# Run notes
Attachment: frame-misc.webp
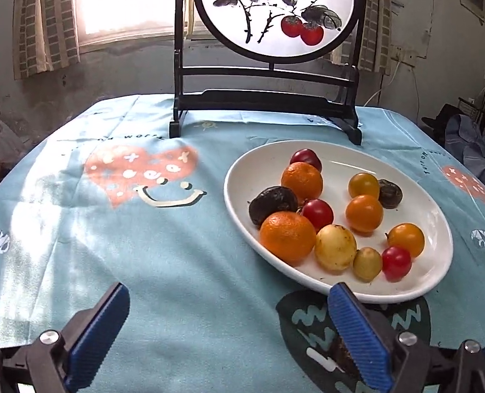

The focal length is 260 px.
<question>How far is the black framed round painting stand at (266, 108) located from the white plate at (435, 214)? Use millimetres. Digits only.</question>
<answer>354</answer>
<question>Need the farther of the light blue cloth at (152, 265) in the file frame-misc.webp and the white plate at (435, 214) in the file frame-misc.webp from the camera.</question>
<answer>white plate</answer>
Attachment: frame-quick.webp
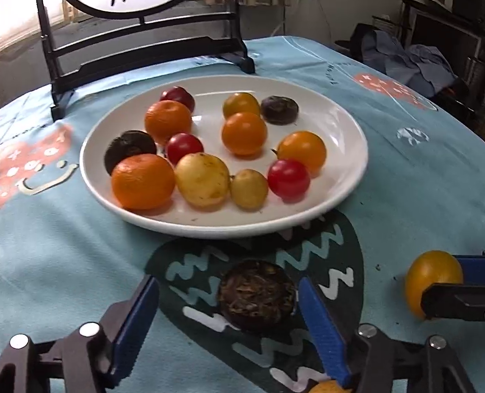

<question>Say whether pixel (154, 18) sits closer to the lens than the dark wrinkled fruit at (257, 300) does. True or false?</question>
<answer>False.</answer>
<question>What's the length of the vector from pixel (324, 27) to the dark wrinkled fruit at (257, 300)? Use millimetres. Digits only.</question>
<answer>1413</answer>
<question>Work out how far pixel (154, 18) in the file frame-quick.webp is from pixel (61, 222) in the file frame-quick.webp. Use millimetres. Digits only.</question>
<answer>1000</answer>
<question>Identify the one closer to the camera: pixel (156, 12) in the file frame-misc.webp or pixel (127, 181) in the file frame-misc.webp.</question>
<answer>pixel (127, 181) in the file frame-misc.webp</answer>
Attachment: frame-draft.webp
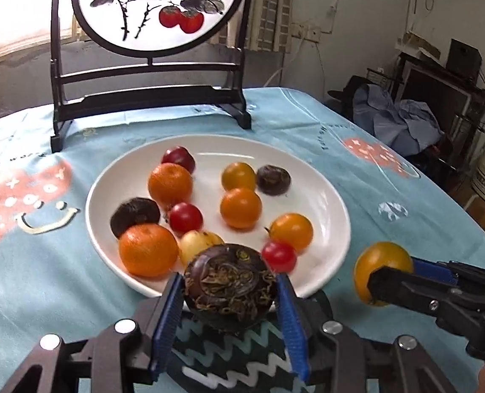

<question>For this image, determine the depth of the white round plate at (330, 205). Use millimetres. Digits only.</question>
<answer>272</answer>
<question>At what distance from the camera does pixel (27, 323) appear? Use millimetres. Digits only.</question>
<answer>131</answer>
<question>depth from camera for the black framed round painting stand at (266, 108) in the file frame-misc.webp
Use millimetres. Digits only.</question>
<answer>484</answer>
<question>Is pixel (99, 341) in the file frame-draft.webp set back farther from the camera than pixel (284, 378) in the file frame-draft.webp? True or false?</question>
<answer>False.</answer>
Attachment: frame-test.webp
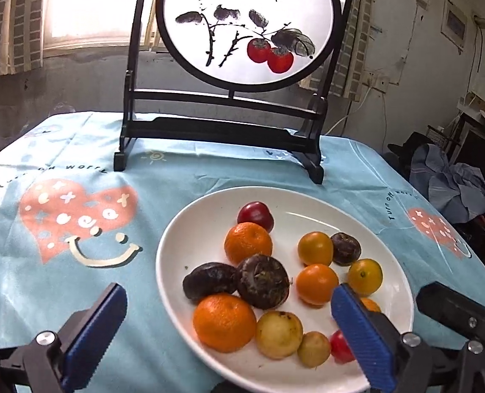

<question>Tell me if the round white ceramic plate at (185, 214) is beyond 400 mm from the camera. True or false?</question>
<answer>False.</answer>
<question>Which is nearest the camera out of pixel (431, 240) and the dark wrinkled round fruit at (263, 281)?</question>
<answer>dark wrinkled round fruit at (263, 281)</answer>
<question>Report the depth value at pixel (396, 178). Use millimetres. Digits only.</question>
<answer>547</answer>
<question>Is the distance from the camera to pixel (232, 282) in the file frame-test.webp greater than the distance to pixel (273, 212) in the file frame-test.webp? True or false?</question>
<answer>False.</answer>
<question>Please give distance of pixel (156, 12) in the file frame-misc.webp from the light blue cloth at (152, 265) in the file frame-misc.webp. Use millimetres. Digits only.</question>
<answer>1093</answer>
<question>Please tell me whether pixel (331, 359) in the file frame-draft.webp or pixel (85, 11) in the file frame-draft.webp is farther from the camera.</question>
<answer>pixel (85, 11) in the file frame-draft.webp</answer>
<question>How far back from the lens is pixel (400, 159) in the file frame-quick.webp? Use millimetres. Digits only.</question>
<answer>248</answer>
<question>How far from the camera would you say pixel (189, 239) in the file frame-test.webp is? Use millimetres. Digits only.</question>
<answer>249</answer>
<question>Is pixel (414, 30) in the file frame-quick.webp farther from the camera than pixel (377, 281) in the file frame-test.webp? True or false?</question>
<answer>True.</answer>
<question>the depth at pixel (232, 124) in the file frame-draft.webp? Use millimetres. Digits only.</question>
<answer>490</answer>
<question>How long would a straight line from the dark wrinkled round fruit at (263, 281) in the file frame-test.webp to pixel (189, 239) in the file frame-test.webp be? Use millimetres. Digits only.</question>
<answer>100</answer>
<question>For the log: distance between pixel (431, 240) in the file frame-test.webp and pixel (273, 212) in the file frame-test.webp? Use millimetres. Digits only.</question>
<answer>296</answer>
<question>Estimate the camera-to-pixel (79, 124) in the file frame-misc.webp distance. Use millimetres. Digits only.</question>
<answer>438</answer>
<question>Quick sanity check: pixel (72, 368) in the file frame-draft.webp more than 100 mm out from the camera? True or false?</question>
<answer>False.</answer>
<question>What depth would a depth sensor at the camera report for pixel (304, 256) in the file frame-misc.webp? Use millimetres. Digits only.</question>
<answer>198</answer>
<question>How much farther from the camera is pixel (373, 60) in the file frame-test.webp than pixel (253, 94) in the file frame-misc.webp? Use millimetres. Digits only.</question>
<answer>540</answer>
